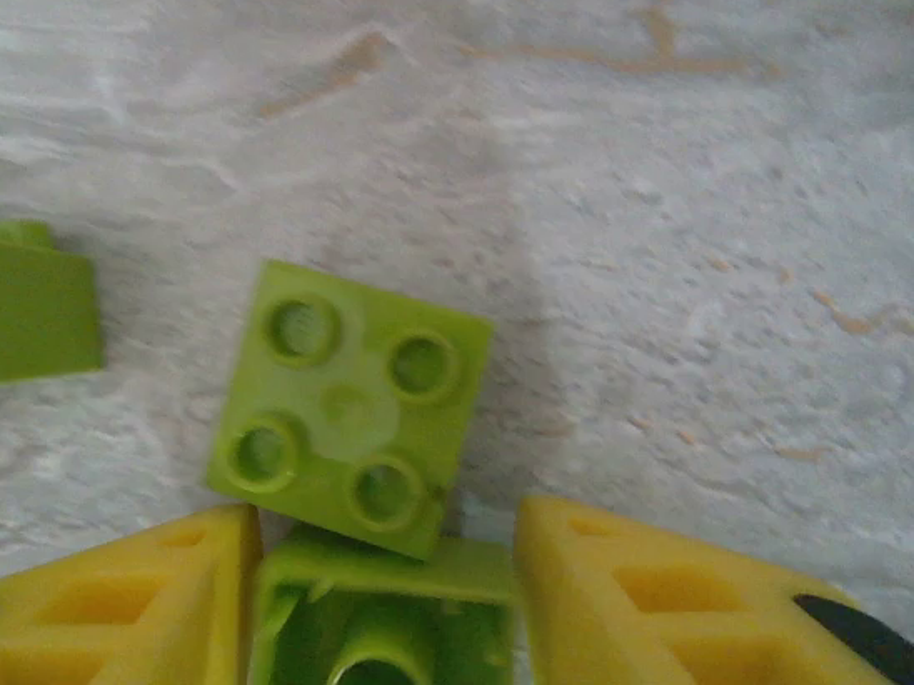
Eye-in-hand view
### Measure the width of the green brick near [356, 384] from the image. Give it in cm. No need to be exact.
3

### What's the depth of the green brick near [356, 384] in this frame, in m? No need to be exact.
0.08

